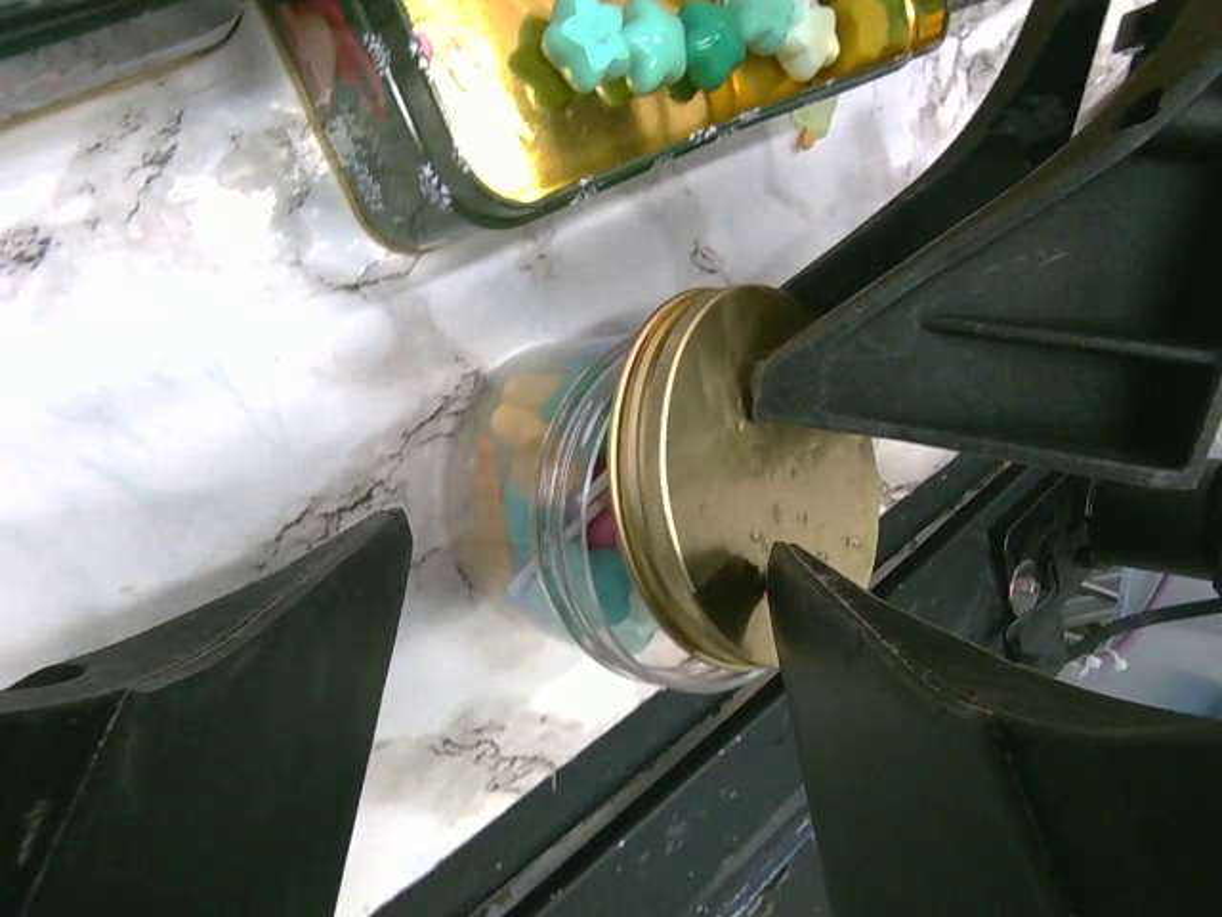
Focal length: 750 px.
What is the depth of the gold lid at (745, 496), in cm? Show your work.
Real size ≈ 7.7 cm
Endpoints: (725, 291), (762, 666)
Size in the image = √((762 − 725)² + (666 − 291)²) = 377 px
Distance from the camera = focal length × real size / size in the image = 750 × 7.7 / 377 = 15.3 cm
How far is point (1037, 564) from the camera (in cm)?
38.1
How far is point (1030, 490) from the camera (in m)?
0.38
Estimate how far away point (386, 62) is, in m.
0.13
